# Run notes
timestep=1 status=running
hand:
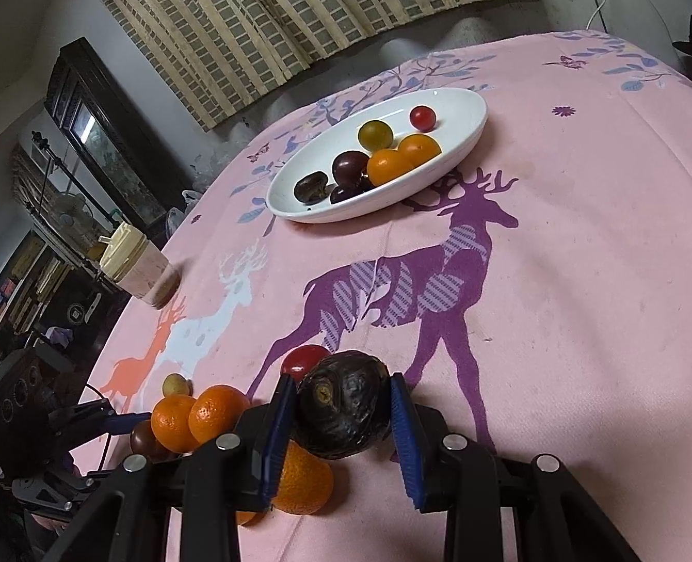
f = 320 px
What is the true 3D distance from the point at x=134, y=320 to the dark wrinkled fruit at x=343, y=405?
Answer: It's about 47.4 cm.
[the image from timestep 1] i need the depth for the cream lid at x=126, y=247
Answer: 35.1 cm, roughly.
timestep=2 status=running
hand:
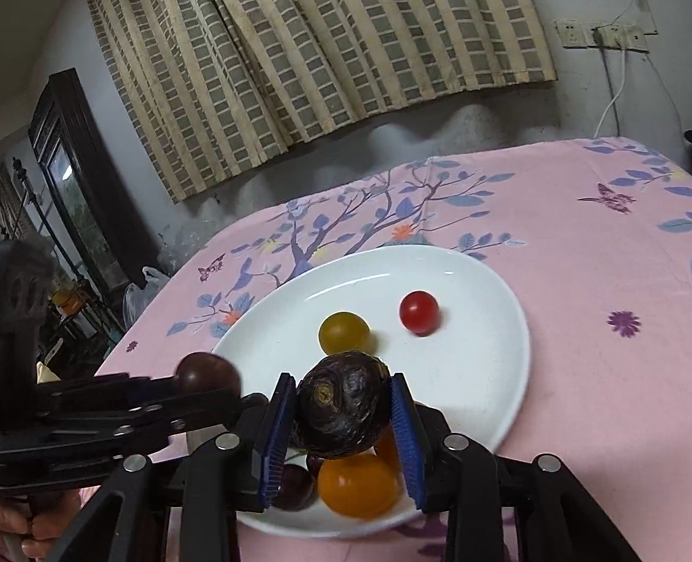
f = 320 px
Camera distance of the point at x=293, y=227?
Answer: 51.4 cm.
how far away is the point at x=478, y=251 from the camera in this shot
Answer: 28.7 cm.
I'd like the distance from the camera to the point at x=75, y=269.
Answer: About 155.8 cm.
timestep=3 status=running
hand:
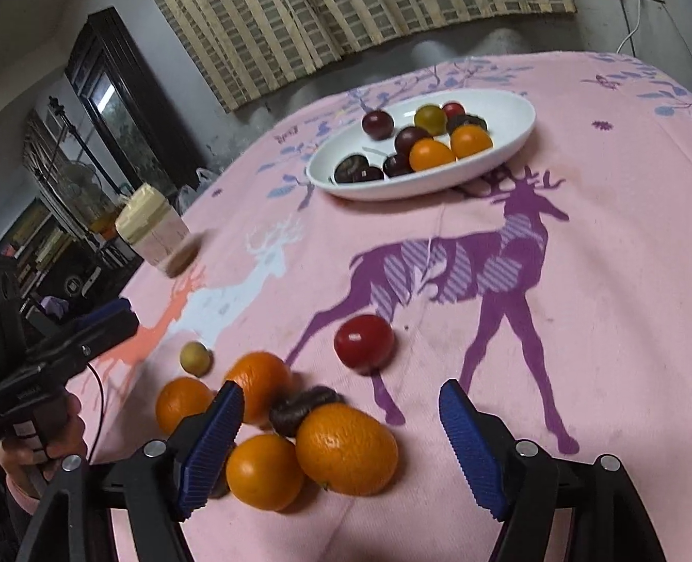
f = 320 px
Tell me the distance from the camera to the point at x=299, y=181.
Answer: The depth is 41.3 cm.
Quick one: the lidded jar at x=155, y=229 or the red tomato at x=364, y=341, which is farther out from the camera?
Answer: That's the lidded jar.
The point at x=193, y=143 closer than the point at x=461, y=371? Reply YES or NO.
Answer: NO
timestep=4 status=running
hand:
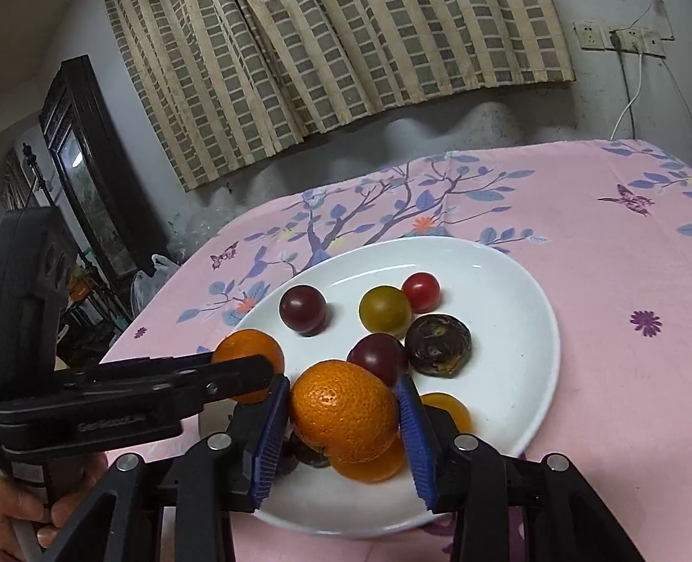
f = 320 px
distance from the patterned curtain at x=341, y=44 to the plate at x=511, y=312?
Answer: My estimate is 83.0 cm.
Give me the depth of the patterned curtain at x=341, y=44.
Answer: Estimated at 68.2 cm.
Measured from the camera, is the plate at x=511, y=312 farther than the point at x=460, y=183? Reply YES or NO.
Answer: NO
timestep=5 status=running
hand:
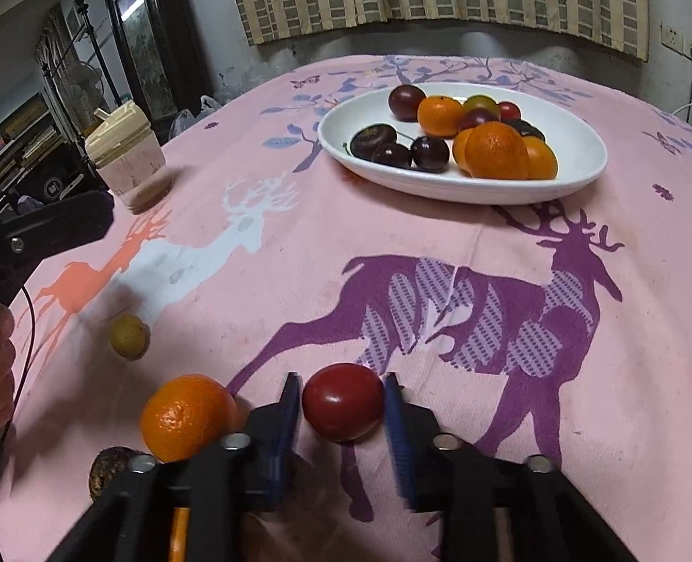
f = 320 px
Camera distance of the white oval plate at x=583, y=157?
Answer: I'd estimate 19.7 cm.
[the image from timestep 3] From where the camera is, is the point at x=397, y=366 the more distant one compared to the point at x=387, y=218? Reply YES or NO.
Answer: NO
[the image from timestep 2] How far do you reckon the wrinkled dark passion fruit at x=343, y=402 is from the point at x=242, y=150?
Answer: Approximately 96.2 cm.
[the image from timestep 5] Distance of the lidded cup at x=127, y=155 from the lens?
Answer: 26.0 cm from the camera.
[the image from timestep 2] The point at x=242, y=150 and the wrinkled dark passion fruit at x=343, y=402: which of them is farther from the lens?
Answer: The point at x=242, y=150, by depth.
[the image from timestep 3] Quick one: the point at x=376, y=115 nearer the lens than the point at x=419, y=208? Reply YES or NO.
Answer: NO
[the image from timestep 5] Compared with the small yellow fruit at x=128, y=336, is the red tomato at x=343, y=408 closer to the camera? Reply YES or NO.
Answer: YES
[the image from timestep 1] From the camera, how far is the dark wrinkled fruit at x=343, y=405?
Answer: 10.7 cm.
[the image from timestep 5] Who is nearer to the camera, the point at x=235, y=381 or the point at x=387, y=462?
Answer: the point at x=387, y=462
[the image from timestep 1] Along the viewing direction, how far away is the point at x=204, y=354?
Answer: It's 26.8 cm away.
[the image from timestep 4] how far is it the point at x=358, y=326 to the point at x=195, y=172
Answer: Close to 117.6 cm.
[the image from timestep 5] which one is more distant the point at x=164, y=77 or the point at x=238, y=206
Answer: The point at x=164, y=77, by depth.
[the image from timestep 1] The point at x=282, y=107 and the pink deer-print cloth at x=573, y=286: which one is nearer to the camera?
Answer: The pink deer-print cloth at x=573, y=286.
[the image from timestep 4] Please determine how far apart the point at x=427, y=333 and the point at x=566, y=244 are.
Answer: About 17.4 cm, straight-line.
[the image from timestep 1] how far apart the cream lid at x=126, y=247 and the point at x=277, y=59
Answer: About 81.9 cm apart.
